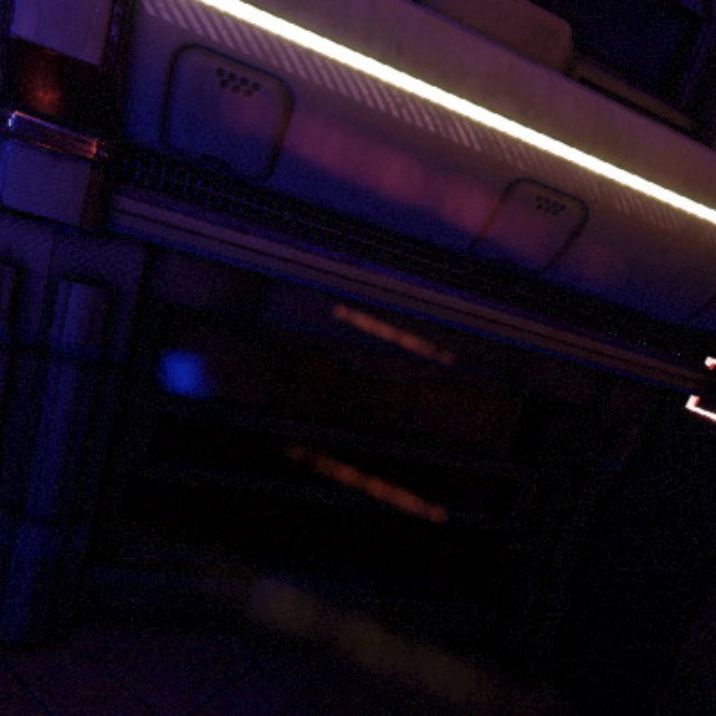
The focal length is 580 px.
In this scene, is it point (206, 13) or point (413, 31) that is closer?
point (206, 13)

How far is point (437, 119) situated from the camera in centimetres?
326

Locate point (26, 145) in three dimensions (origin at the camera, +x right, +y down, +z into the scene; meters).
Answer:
(-1.57, -1.00, 2.90)

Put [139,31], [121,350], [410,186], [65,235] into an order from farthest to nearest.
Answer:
[121,350] > [65,235] > [410,186] > [139,31]

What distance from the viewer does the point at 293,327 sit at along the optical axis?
4460mm

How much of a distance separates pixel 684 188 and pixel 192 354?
363 centimetres

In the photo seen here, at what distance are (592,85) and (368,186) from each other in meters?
2.34

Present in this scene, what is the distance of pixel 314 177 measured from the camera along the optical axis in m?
3.36

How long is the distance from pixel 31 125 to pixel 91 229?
1.68 ft

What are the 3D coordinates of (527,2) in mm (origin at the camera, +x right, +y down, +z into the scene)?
(1180, -2437, 4122)

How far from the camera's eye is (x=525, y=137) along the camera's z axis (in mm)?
3466

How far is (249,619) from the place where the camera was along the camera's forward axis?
4779 millimetres

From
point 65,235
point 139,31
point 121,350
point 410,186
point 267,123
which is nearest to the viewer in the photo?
point 139,31

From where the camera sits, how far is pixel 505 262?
12.7ft

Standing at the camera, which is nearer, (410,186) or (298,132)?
(298,132)

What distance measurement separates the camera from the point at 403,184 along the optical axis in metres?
3.40

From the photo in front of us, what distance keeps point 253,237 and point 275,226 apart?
20 cm

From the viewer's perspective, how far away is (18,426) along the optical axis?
3.98 meters

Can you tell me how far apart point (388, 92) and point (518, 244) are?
123 centimetres

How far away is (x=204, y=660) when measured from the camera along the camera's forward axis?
438 centimetres

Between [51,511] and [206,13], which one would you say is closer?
[206,13]

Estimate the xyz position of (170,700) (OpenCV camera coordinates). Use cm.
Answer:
(-130, 240, 393)

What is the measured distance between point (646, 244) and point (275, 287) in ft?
8.49
